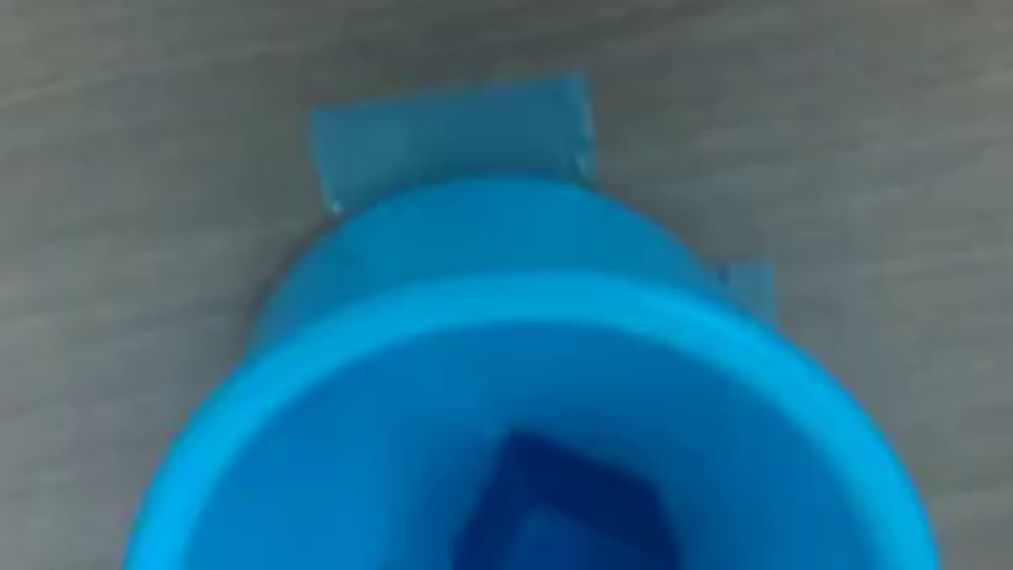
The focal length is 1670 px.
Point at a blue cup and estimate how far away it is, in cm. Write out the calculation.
Position in the image: (472, 315)
Edge pixels: (150, 497), (915, 497)
Size in pixels = 915 − 150 = 765 px
Actual size ≈ 9.0 cm
Distance from the camera = focal length × actual size / size in pixels = 1670 × 9.0 / 765 = 19.6 cm
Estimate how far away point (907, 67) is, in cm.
25.8
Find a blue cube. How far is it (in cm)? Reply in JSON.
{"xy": [568, 557], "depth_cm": 24.8}
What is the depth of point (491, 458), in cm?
27.2
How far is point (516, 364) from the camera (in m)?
0.266
